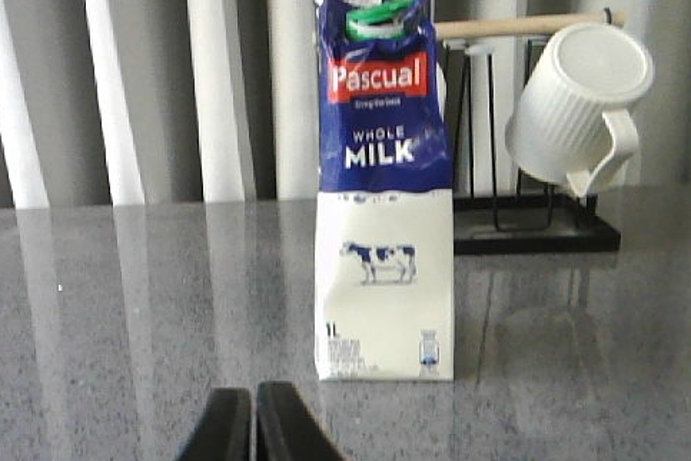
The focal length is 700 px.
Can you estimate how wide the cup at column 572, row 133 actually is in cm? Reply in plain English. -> The real-world width of the cup at column 572, row 133 is close to 8.2 centimeters.
